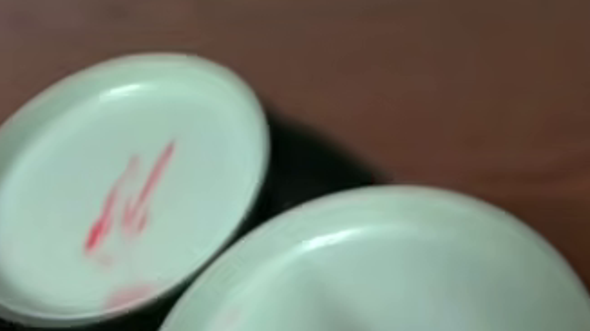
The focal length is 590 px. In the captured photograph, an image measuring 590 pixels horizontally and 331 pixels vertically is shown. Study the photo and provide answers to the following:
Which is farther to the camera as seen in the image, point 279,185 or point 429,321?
point 279,185

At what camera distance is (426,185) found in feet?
1.102

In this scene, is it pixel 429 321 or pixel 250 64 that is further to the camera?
pixel 250 64

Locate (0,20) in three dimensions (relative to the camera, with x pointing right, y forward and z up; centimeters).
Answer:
(-29.3, 58.2, 14.4)

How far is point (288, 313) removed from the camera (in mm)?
276

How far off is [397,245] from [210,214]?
102 millimetres

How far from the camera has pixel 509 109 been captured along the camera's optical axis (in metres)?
0.369

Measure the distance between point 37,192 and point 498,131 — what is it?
283 millimetres

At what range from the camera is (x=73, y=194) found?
0.350 metres

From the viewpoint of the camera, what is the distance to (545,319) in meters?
0.238

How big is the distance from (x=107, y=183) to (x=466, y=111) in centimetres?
22.7

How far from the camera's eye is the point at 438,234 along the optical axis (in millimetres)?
276

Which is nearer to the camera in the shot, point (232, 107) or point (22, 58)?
point (232, 107)

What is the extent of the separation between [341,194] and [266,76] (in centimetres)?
17.0

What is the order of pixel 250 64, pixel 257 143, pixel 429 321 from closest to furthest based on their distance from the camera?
1. pixel 429 321
2. pixel 257 143
3. pixel 250 64

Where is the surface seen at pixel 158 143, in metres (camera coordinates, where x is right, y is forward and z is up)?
(-0.084, 0.361, 0.013)

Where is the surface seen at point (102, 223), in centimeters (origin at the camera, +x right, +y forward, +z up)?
(-10.9, 33.4, -3.3)

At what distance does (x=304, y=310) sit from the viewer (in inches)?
10.81

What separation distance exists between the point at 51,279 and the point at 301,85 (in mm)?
209

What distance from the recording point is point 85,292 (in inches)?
12.11

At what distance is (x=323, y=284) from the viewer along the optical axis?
28.1 cm

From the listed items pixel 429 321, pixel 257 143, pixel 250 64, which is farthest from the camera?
pixel 250 64

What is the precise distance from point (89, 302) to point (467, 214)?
0.195 meters
